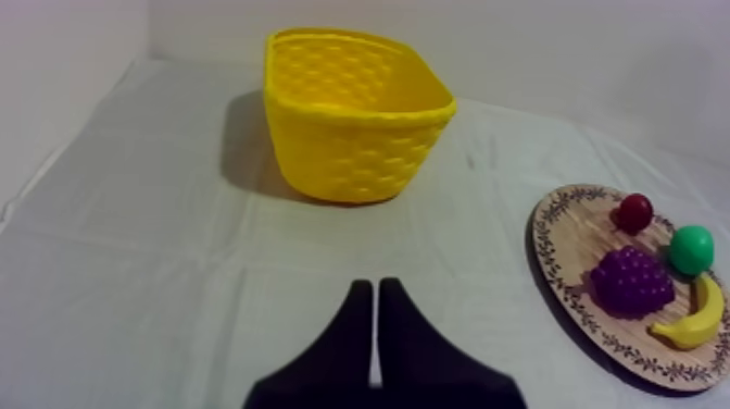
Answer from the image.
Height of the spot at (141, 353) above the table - 0.00 meters
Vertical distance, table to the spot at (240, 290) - 0.00 meters
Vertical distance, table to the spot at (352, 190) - 0.02 meters
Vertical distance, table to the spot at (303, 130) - 0.09 meters
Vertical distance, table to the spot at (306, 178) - 0.03 meters
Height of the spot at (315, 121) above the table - 0.10 meters
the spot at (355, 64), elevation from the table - 0.07 meters
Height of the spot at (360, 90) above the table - 0.03 meters
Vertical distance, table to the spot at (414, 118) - 0.11 meters
